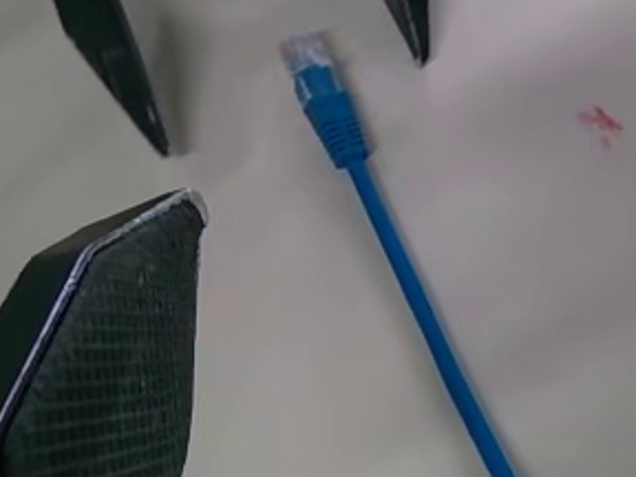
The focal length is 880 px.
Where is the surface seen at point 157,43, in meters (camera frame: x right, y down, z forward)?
(-0.046, -0.057, 0.255)

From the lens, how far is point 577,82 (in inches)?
9.22

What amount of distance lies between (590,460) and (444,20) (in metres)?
0.12

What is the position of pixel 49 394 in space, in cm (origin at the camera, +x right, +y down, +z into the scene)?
(-2.0, 1.2, 7.0)

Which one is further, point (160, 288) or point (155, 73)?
point (155, 73)

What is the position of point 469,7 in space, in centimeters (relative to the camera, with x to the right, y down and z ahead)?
(4.4, -6.7, 24.6)

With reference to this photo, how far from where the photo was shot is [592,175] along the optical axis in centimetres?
22.4

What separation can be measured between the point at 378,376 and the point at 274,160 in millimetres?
64

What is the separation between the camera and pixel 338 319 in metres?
0.22

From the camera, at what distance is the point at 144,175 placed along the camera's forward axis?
24.0 centimetres

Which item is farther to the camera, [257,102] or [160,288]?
[257,102]

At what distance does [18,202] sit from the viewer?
0.24 metres

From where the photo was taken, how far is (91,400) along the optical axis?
76 mm

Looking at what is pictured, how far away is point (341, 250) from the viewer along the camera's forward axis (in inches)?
8.83

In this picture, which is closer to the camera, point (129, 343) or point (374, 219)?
point (129, 343)

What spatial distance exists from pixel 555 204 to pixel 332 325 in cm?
6.5

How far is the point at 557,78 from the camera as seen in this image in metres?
0.23

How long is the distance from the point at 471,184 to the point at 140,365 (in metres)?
0.15

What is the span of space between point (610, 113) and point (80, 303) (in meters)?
0.19

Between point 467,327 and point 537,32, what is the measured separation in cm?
9.0

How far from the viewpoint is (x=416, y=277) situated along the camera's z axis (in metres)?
0.22
